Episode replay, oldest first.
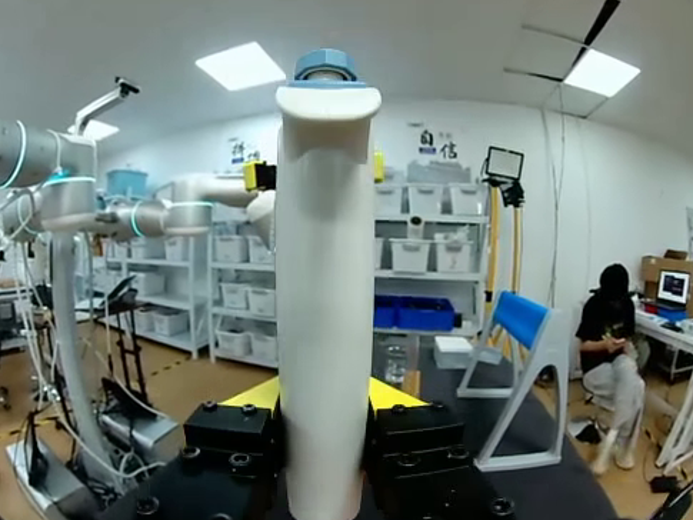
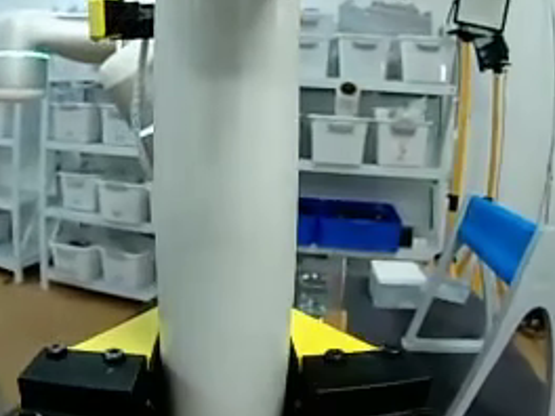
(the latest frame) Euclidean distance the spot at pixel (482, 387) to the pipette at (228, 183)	2.1 feet.
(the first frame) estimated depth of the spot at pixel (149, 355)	8.2 feet.
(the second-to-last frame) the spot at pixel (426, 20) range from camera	4.9 feet.
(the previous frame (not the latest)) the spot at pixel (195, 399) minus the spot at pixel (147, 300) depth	-3.0 feet.
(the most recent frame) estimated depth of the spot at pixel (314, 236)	7.3 feet.
